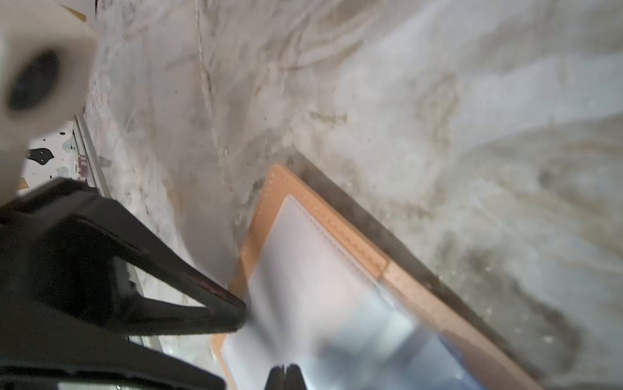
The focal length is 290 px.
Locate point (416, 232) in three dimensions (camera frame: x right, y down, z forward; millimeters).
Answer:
(31, 11, 88)

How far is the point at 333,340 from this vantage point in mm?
98

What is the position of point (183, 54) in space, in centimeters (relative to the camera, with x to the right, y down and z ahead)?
(-8.9, -9.0, 20.0)

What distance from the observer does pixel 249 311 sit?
12.8 cm

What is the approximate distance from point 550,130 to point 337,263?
0.063 meters

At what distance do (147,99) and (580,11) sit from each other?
0.267 m

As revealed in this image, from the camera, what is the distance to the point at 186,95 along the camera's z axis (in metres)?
0.194

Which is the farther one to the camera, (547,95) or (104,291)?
(104,291)

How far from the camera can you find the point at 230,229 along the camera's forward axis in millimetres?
153

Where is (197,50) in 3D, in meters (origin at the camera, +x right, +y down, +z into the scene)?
(-0.073, -0.085, 0.186)

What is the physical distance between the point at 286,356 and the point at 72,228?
100mm

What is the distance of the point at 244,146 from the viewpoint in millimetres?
147

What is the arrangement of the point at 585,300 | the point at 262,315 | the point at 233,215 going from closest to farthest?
1. the point at 585,300
2. the point at 262,315
3. the point at 233,215

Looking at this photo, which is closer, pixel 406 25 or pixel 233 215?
pixel 406 25

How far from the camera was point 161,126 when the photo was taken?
222mm

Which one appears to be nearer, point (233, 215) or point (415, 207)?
point (415, 207)

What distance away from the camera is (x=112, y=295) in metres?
0.124

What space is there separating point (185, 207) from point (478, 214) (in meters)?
0.169

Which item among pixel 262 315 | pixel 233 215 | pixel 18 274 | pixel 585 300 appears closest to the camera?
pixel 585 300

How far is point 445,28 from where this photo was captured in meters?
0.087

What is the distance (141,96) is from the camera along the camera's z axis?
0.838 feet

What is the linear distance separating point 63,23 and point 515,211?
12.1cm

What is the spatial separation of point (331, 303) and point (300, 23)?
0.343ft
